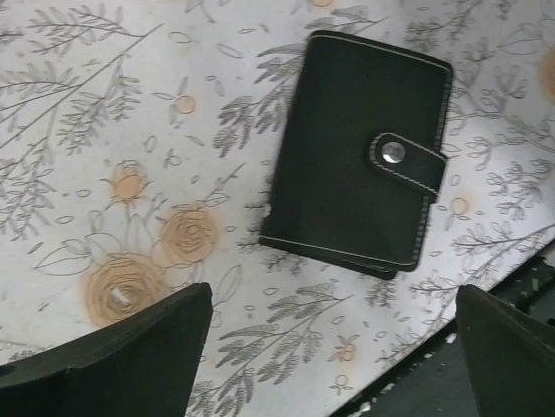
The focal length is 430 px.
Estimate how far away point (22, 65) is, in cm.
20.4
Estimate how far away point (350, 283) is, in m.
0.22
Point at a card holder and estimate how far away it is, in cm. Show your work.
Pixel: (360, 161)
Edge pixels: (334, 263), (393, 46)
Span in the image = sqrt((393 - 334)^2 + (263 - 46)^2) = 225 px
True span: about 10.7 cm
Distance from the camera = focal length * true span / span in the image = 430 * 10.7 / 225 = 20.4 cm
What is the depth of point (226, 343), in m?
0.21
